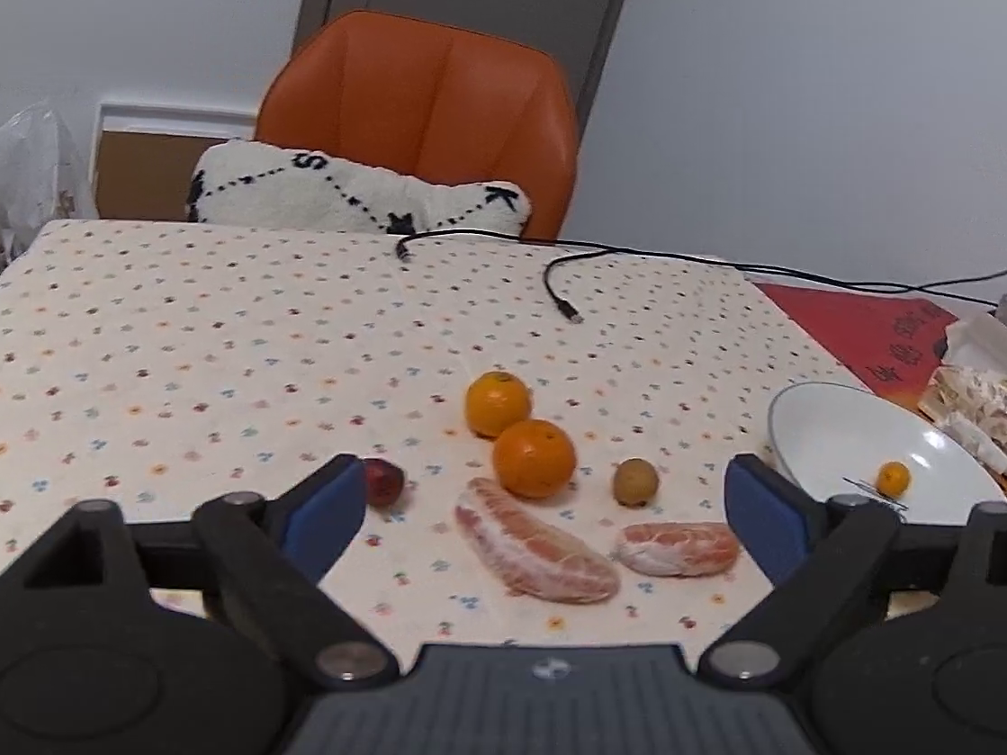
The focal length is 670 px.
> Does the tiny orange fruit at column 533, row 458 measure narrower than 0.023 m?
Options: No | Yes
No
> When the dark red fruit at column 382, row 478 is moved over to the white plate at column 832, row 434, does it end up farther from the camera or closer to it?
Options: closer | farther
farther
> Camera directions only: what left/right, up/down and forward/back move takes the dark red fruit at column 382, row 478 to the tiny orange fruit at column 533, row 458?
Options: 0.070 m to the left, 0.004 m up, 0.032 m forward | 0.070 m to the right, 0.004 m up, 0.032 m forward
0.070 m to the right, 0.004 m up, 0.032 m forward
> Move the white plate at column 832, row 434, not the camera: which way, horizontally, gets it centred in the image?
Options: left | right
left
